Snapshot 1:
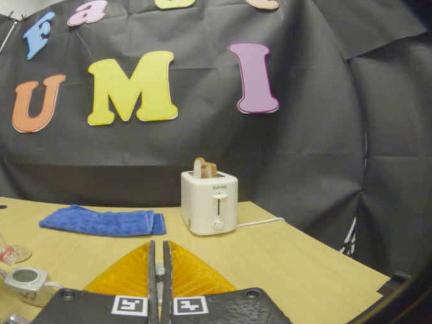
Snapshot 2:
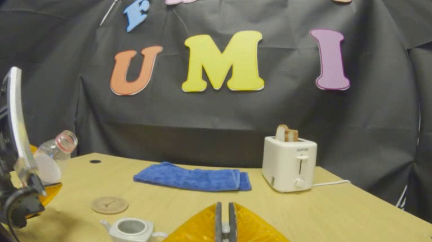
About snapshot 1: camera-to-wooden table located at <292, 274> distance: 313 mm
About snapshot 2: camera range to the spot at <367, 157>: 561 mm
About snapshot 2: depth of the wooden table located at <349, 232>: 209 mm
